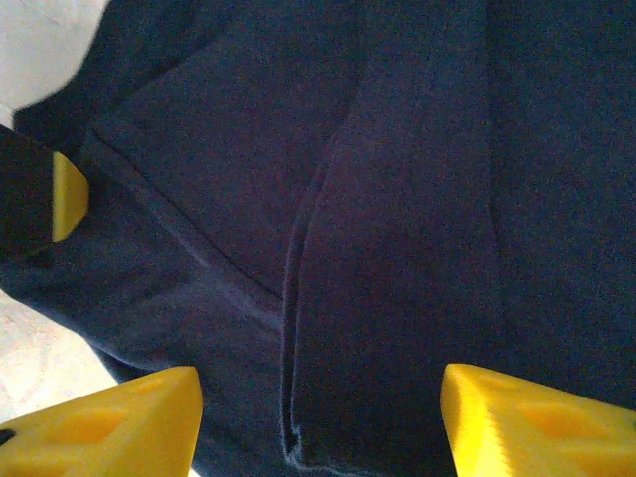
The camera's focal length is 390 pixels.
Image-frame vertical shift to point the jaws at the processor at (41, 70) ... no processor in this image
cloth position in the image ... (397, 199)
